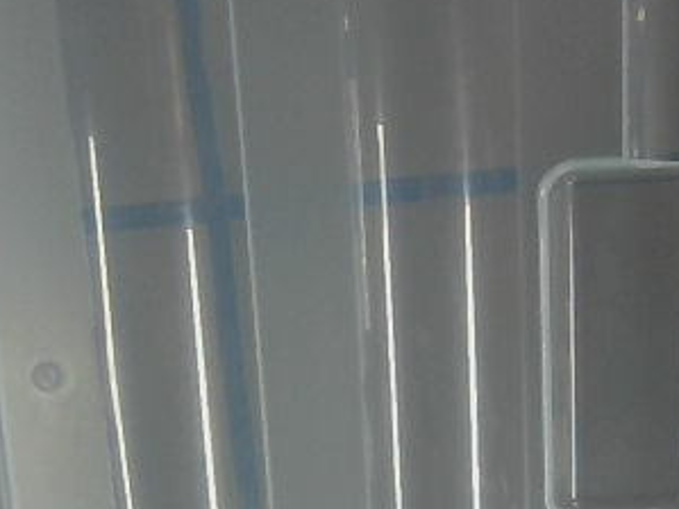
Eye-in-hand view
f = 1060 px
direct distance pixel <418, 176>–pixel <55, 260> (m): 0.144
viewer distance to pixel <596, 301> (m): 0.416
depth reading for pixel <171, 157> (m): 0.409
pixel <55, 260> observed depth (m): 0.413
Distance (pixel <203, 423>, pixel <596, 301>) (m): 0.164
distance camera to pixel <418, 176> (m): 0.411
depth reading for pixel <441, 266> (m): 0.414
